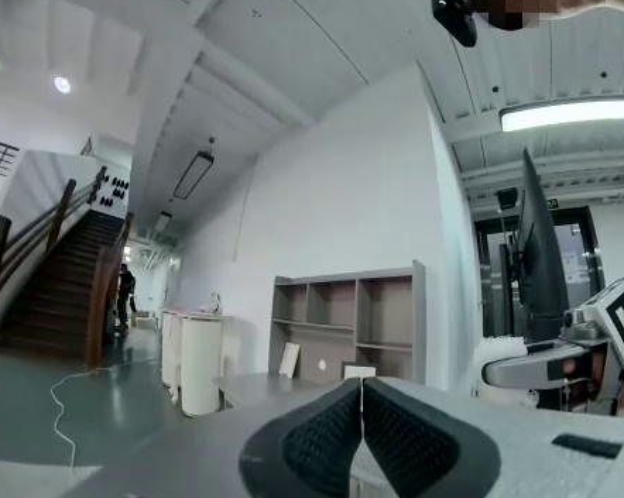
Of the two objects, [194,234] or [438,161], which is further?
[194,234]

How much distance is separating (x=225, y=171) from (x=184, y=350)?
2339 millimetres

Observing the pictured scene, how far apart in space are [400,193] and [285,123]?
1.653 metres

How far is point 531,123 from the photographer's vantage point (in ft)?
3.055

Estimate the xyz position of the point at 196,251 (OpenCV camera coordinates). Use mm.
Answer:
(-1929, 18, 3498)

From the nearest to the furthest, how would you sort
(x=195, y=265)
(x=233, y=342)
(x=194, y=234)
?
1. (x=233, y=342)
2. (x=195, y=265)
3. (x=194, y=234)

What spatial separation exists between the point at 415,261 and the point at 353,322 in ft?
1.473

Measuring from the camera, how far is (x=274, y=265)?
161.8 centimetres

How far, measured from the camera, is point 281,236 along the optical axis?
1654mm

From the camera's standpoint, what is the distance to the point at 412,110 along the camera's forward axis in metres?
1.092

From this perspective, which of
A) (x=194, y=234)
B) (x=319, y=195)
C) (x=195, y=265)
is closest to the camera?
(x=319, y=195)

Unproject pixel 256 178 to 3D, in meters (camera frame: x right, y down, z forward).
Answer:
(-0.631, -0.786, 2.386)

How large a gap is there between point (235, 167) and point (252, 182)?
0.592 metres

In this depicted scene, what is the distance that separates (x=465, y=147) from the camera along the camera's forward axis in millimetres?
1836

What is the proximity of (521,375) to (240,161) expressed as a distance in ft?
10.075

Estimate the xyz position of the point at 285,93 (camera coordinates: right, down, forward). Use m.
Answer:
(-0.253, -1.251, 1.578)

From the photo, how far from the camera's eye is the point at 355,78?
1.492m

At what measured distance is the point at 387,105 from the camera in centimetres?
126.4

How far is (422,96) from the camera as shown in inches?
42.27

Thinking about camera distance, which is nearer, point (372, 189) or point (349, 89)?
point (372, 189)

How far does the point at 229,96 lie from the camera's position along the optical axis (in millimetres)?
1804

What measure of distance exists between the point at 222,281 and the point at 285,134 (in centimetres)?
171.2

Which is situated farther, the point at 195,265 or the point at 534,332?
the point at 195,265
